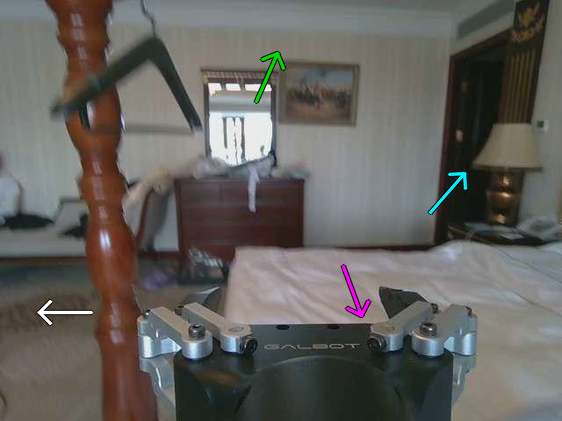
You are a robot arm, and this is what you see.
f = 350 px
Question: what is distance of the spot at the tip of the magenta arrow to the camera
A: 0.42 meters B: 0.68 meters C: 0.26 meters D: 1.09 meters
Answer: D

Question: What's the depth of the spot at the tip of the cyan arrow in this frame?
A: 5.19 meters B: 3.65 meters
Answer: B

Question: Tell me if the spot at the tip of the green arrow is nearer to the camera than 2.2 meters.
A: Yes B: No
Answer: B

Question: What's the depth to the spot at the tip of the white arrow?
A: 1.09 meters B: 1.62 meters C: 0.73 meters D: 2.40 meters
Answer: D

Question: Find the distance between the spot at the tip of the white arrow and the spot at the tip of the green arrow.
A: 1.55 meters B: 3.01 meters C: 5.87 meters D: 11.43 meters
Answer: B

